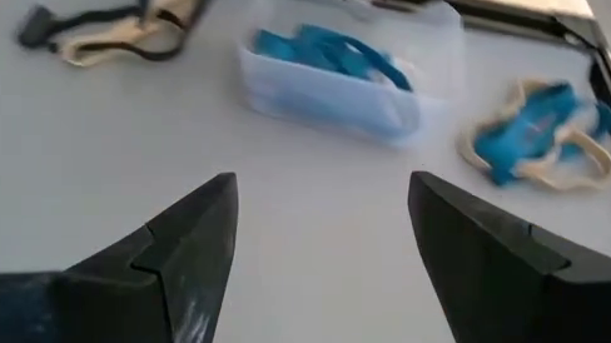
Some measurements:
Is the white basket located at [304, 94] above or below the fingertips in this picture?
Above.
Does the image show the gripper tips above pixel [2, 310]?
Yes.
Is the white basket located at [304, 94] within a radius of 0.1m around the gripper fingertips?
No.
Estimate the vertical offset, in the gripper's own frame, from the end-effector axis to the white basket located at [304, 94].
0.052m down.
